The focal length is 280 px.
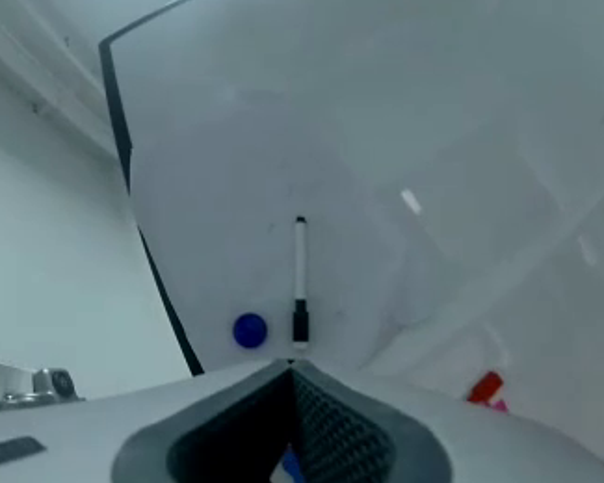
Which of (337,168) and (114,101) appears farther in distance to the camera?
(114,101)

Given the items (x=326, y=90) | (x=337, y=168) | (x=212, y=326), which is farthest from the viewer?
(x=326, y=90)

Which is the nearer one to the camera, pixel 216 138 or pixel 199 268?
pixel 199 268

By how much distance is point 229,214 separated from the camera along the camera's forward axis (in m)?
0.265

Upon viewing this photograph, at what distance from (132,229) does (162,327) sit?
1.030 metres

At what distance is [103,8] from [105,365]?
2.555m

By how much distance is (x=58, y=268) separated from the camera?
151.6cm

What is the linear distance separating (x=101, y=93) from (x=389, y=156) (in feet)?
8.709

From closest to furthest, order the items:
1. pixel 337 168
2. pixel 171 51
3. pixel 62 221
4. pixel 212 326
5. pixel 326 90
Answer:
1. pixel 212 326
2. pixel 337 168
3. pixel 326 90
4. pixel 171 51
5. pixel 62 221

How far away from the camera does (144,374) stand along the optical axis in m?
1.861

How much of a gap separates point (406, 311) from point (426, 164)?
0.148 m

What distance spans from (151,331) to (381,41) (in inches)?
102.36

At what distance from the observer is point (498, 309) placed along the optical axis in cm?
23.3

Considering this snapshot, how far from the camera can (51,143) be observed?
1.833 metres

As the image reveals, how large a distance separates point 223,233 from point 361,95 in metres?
0.217

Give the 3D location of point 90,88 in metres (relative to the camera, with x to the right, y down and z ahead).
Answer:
(-1.788, -1.279, 1.809)

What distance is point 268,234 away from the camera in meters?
0.259

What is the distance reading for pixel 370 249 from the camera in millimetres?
251

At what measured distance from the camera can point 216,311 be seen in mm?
244

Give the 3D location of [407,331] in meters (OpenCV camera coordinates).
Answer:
(0.092, 0.079, 0.234)

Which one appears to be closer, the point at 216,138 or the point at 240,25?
the point at 216,138

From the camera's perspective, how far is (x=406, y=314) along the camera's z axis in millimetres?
237

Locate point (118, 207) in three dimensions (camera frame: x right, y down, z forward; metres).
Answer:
(-1.937, -0.343, 2.605)
